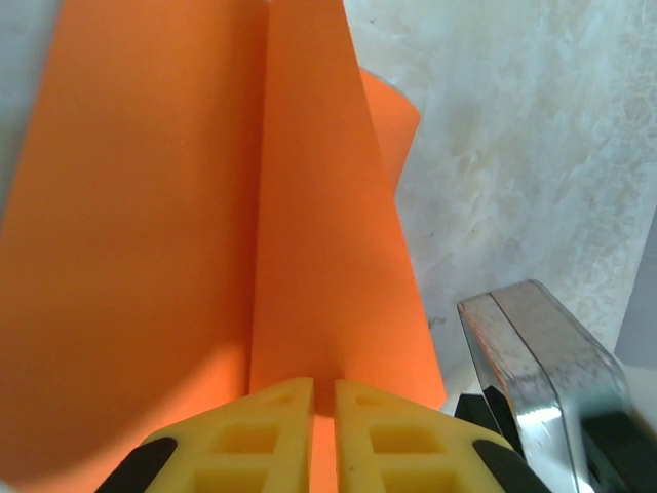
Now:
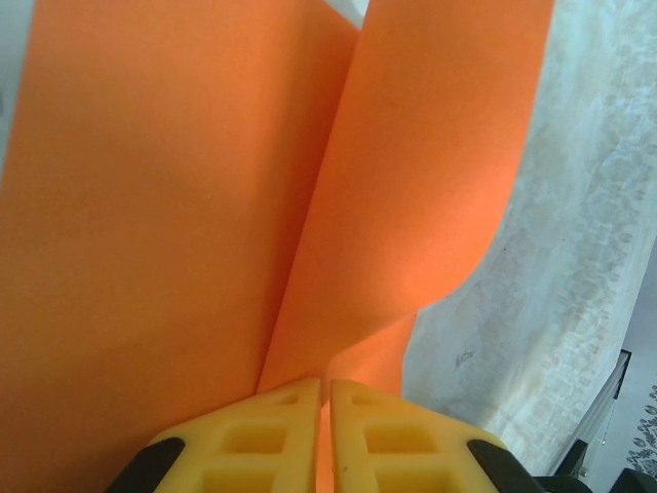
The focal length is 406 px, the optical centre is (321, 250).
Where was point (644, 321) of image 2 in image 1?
[635, 340]
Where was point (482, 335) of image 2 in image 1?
[454, 306]
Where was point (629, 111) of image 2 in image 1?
[596, 128]
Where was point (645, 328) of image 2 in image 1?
[637, 346]
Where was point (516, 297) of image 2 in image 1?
[487, 278]
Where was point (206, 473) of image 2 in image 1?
on the gripper
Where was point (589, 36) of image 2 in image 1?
[546, 59]
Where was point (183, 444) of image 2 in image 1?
on the gripper
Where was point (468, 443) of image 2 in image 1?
on the gripper
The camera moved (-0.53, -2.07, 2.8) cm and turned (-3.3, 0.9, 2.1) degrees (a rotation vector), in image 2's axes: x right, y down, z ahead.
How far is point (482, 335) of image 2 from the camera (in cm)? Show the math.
Same point in image 1: (454, 306)
Lens distortion: small
Without the rotation = (454, 306) rotated by (3.3, -0.9, -2.1) degrees = (448, 277)
Parallax in y = 277 - 335 = -58 px
Pixels from centre = 277 - 250 = 27 px
Depth = (focal length * move down - pixels from centre * move ahead) / parallax = (406 * (-2.07) - 27 * 2.8) / (-58) = (-840.42 - 75.6) / (-58) = -916.02 / (-58) = 15.8 cm
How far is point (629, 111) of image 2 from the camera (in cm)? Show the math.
Same point in image 1: (596, 128)
Lens distortion: small
Without the rotation = (596, 128) rotated by (3.3, -0.9, -2.1) degrees = (587, 93)
Parallax in x = 587 - 629 = -42 px
Pixels from centre = 587 - 321 = 266 px
Depth = (focal length * move right - pixels from centre * move ahead) / parallax = (406 * (-0.53) - 266 * 2.8) / (-42) = (-215.18 - 744.8) / (-42) = -959.98 / (-42) = 22.9 cm
